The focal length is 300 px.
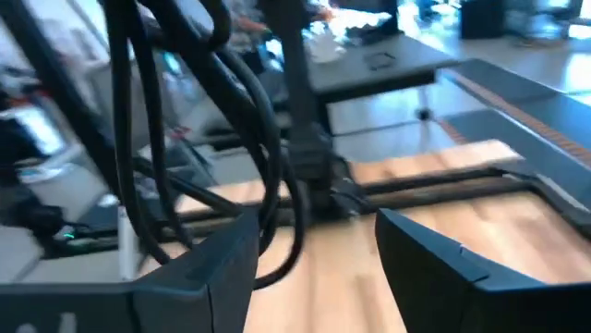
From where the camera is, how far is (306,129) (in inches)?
19.14

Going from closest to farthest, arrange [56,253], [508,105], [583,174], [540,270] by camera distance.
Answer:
[540,270] → [56,253] → [583,174] → [508,105]

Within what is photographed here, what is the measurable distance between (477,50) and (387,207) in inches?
176.17

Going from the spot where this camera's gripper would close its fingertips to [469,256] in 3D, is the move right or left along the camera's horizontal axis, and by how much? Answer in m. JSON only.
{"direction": "right", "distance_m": 0.031}

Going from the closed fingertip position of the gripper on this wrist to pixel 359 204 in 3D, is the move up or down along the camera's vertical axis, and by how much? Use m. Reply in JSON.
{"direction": "down", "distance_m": 0.051}

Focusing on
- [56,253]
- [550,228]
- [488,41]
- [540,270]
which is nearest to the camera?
[540,270]

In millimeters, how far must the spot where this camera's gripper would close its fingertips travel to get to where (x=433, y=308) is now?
47

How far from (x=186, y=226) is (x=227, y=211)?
13.5 centimetres

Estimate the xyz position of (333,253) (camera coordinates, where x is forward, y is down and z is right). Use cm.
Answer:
(49.8, 14.4, 6.8)

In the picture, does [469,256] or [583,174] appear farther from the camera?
[583,174]

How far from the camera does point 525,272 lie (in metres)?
0.397

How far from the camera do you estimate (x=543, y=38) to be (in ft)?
12.515

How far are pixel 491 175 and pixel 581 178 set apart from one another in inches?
64.35

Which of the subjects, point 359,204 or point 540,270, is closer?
point 540,270

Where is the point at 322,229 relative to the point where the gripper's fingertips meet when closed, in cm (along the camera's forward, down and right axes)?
(44.3, 9.7, 4.4)

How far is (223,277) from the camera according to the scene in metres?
0.065

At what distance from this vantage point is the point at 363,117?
9.702 feet

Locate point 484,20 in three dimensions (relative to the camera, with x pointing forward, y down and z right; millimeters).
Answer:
(4268, -2115, 2764)

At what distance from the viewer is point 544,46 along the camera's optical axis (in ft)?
11.686

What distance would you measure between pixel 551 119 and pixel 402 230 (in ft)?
9.470

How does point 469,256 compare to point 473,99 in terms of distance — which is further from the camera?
point 473,99

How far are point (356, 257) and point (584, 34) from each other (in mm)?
4869

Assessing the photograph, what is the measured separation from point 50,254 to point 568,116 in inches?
121.06

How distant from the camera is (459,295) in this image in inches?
2.48

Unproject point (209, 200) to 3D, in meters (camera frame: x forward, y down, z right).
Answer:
(0.554, 0.061, -0.156)

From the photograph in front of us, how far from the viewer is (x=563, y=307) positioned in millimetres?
42

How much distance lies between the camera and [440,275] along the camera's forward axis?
0.069 metres
